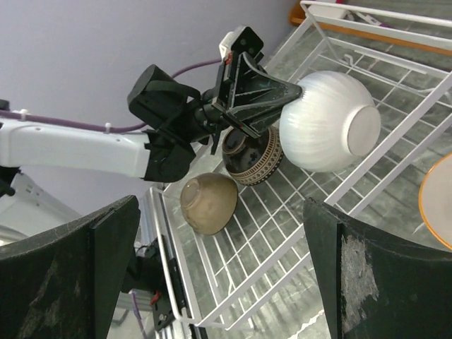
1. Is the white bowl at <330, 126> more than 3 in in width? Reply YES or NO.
YES.
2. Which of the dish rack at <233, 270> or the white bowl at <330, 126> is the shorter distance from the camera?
The white bowl.
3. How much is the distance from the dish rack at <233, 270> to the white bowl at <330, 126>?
11.8 in.
